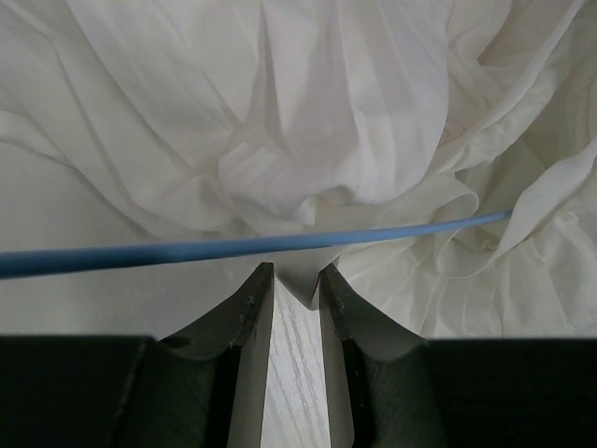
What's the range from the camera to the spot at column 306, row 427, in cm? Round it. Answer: About 18 cm from the camera.
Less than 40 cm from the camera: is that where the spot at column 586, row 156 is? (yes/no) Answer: Yes
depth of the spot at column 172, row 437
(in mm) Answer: Depth: 44 mm.
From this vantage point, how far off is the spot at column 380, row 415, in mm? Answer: Roughly 56 mm from the viewpoint.
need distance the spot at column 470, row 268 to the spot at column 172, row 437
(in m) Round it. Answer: Roughly 0.20 m in a straight line.
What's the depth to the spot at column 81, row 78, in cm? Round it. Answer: Roughly 15 cm from the viewpoint.
